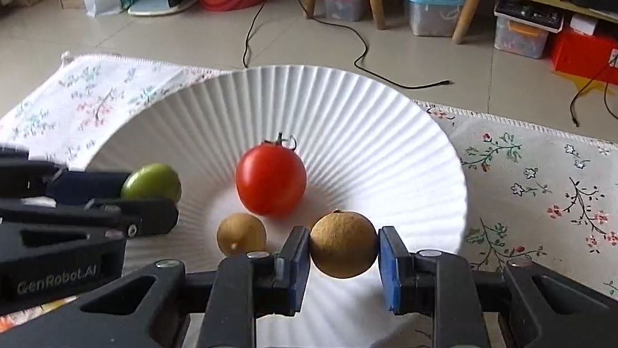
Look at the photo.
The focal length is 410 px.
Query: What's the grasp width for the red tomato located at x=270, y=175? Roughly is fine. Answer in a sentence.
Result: From the image, the width of the red tomato located at x=270, y=175 is estimated at 4 centimetres.
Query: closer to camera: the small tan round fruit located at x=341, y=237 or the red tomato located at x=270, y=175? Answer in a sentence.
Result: Weighing the small tan round fruit located at x=341, y=237 against the red tomato located at x=270, y=175 for camera distance, the nearer is the small tan round fruit.
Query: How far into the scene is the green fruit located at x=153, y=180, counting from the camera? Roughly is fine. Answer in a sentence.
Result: The green fruit located at x=153, y=180 lies at roughly 19 centimetres from the camera.
